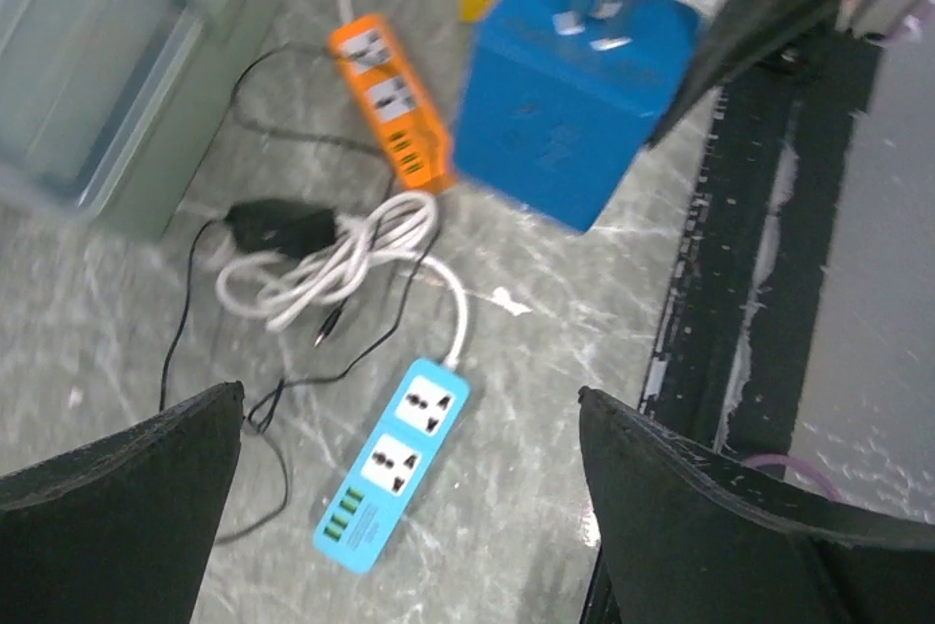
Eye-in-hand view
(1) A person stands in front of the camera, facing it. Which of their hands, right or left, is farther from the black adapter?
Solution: left
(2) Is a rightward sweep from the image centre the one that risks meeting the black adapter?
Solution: no
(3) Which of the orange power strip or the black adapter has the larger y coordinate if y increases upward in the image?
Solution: the orange power strip
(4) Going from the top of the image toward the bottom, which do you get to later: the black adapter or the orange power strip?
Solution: the black adapter
